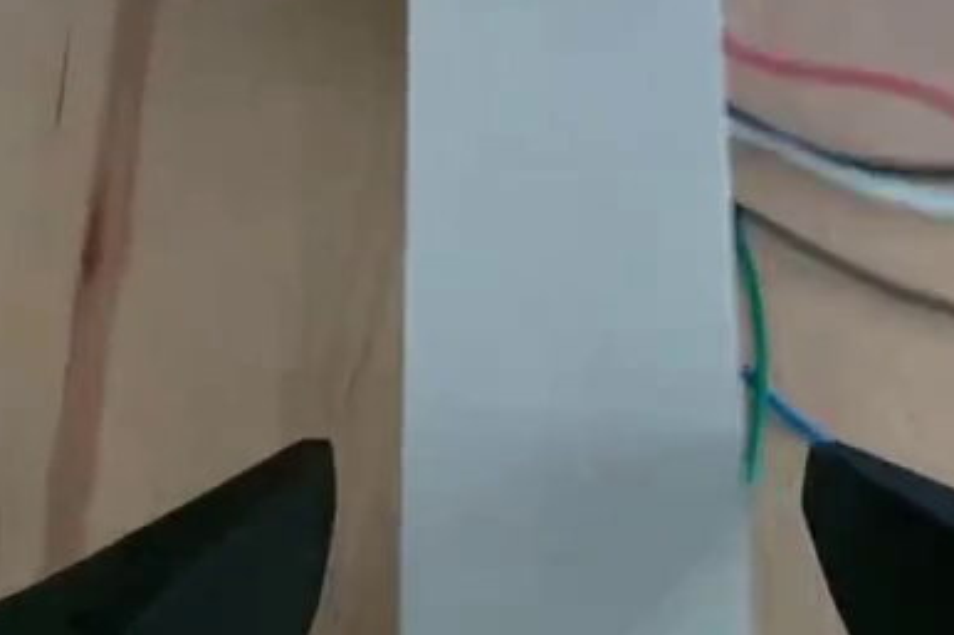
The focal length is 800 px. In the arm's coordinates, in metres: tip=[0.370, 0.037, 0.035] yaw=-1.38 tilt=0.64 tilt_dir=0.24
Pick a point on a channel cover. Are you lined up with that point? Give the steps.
Channel cover: at (559, 265)
Going straight down, the gripper lands at: (577, 479)
Error right in the image ≈ -0.002 m
Error up in the image ≈ 0.031 m
Image right, in the arm's axes = (cos(yaw), sin(yaw)) = (cos(-1.38), sin(-1.38)) = (0.190, -0.982)
Image up, in the arm's axes = (-sin(yaw), cos(yaw)) = (0.982, 0.190)
Move = error right · image right + error up · image up = -0.002 · (0.190, -0.982) + 0.031 · (0.982, 0.190) = (0.030, 0.008) m
New position = tip + move = (0.370, 0.037) + (0.030, 0.008) = (0.400, 0.045) m
Distance to move = √(0.030² + 0.008²) = 0.031 m
Lined up (within 0.02 m)? 0.031 ≥ 0.02, so no
